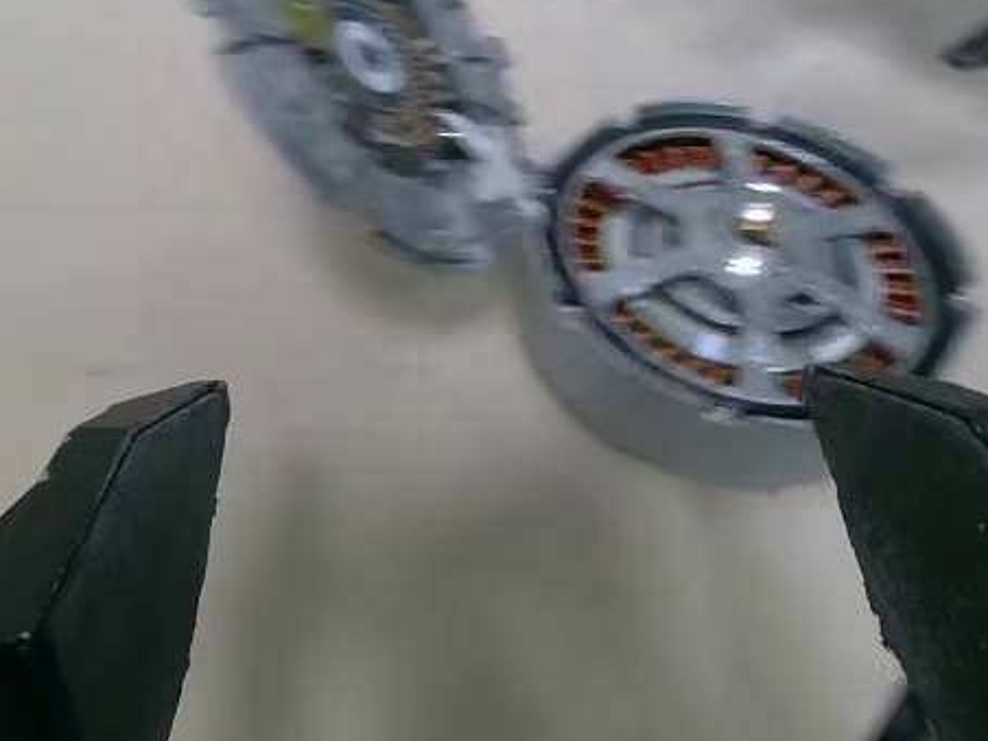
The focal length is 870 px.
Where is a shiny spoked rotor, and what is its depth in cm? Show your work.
Pixel: (735, 250)
Opposite edges: (568, 162), (938, 358)
Span in pixels = √((938 − 568)² + (358 − 162)²) = 419 px
Physical span ≈ 8.3 cm
Distance from the camera = focal length × physical span ÷ span in pixels = 870 × 8.3 ÷ 419 = 17.2 cm
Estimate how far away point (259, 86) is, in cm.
12.1
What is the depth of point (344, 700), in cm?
13.7
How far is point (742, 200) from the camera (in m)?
0.189
